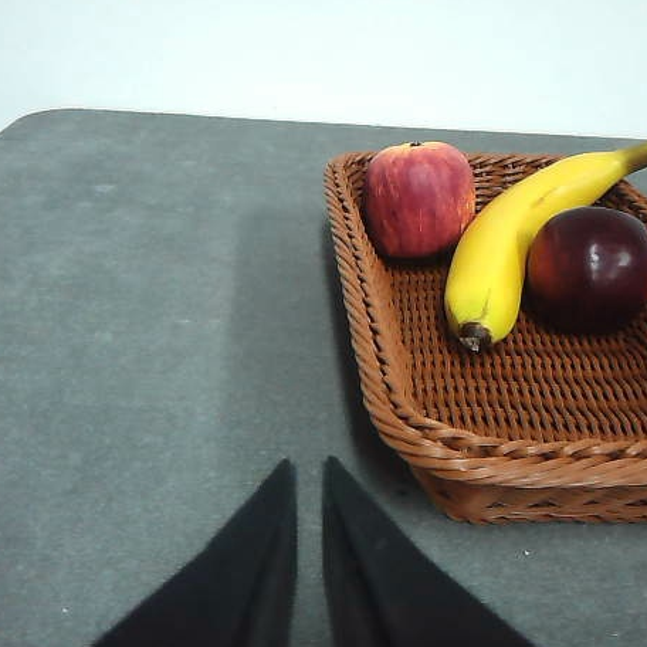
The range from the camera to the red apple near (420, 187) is 0.364 m.
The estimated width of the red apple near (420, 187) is 0.065 m.
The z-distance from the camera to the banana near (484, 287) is 0.320 m.
